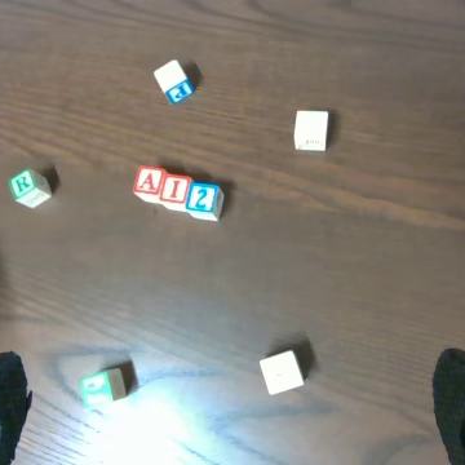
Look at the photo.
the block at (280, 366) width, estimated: 30 mm.
